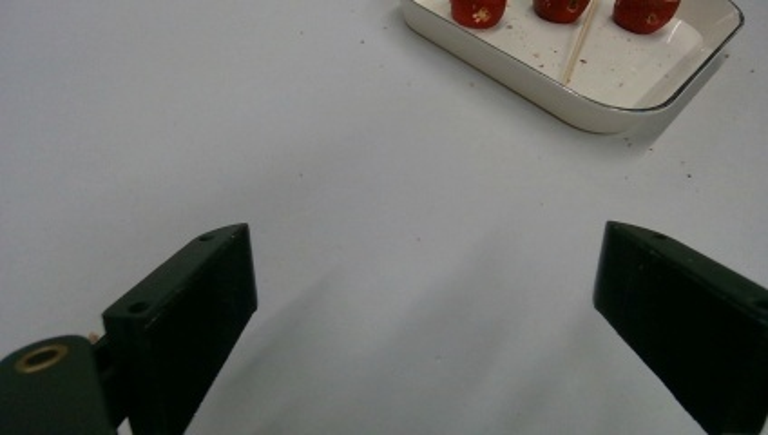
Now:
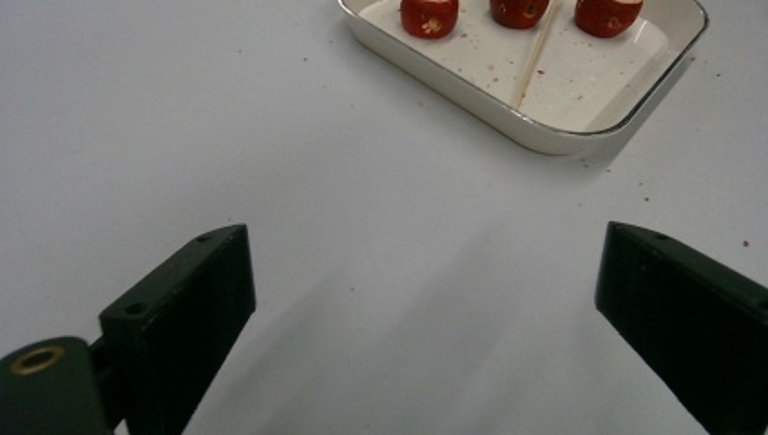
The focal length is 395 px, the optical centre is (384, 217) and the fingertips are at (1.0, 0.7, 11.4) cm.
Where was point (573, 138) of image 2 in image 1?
[621, 114]
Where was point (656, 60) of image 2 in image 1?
[691, 56]
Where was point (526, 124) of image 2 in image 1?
[577, 100]
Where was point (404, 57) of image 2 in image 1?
[458, 40]
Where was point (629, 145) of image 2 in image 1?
[670, 129]
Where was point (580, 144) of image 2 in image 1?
[627, 121]
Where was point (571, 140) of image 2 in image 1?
[619, 116]
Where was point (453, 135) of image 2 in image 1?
[503, 112]
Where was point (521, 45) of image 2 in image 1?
[563, 37]
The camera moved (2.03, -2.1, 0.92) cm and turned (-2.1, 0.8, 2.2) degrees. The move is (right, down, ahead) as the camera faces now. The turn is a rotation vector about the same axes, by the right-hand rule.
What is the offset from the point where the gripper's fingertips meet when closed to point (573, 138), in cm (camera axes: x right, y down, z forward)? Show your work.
In image 1: (621, 114)
Lens distortion: small
Without the rotation = (621, 114) rotated by (2.1, -0.8, -2.2) degrees = (612, 90)
Shift in y = 90 - 138 = -48 px
Pixels from centre = 90 - 217 = -127 px
Depth = (focal length · move down - pixels from centre · move ahead) / shift = (395 · (-2.1) - (-127) · 0.92) / (-48) = (-829.5 - (-116.84)) / (-48) = -712.66 / (-48) = 14.8 cm
Right of the camera = (x - centre x) · depth / focal length = (573 - 384) · 14.8 / 395 = 7.1 cm
Down from the camera = (y - centre y) · depth / focal length = (138 - 217) · 14.8 / 395 = -3.0 cm
From the fingertips = (right, down, depth) - fingertips = (7.1, -3.0, 14.8) - (1.0, 0.7, 11.4) = (6.1, -3.7, 3.4) cm
Between the fingers? no
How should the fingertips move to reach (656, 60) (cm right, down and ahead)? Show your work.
In image 1: (691, 56)
Lens distortion: small
Without the rotation = (691, 56) rotated by (2.1, -0.8, -2.2) degrees = (680, 29)
Shift in y = 29 - 60 = -31 px
Pixels from centre = 29 - 217 = -188 px
Depth = (focal length · move down - pixels from centre · move ahead) / shift = (395 · (-2.1) - (-188) · 0.92) / (-31) = (-829.5 - (-172.96)) / (-31) = -656.54 / (-31) = 21.2 cm
Right of the camera ≈ 14.8 cm
Down from the camera ≈ -8.5 cm
From the fingertips = (right, down, depth) - fingertips = (14.8, -8.5, 21.2) - (1.0, 0.7, 11.4) = (13.8, -9.2, 9.8) cm
Between the fingers? no
